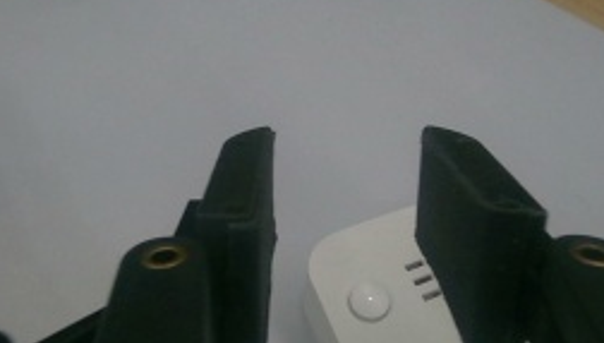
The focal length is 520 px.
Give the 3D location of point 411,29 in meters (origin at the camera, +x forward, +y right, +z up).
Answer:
(0.344, 0.073, 0.095)

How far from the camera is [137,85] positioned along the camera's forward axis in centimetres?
30.4

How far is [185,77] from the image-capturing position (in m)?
0.309

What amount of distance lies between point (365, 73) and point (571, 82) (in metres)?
0.123

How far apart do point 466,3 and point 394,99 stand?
0.380ft

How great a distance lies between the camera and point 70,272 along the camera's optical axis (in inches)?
8.99

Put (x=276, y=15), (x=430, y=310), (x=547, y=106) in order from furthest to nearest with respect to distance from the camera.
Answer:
(x=276, y=15) > (x=547, y=106) > (x=430, y=310)

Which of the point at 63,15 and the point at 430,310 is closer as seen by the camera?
the point at 430,310

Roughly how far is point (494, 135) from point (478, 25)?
10.1 cm

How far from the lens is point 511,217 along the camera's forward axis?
0.072 metres

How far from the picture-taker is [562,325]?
0.212 feet

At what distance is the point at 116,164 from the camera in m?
0.266

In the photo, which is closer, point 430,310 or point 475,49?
point 430,310

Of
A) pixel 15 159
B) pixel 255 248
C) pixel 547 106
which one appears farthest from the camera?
pixel 547 106

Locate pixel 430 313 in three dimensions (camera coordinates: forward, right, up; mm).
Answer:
(188, 45, -49)

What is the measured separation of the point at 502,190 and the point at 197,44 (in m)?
0.284

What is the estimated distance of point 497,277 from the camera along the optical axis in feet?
0.247

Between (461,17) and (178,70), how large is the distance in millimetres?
193

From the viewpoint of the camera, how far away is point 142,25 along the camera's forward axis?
34.1cm

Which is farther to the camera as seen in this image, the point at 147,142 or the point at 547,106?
the point at 547,106

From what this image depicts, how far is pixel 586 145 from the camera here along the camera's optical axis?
0.282 metres

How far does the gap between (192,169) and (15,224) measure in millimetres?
86

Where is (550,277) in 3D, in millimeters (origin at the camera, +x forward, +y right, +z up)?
(69, 32, -14)
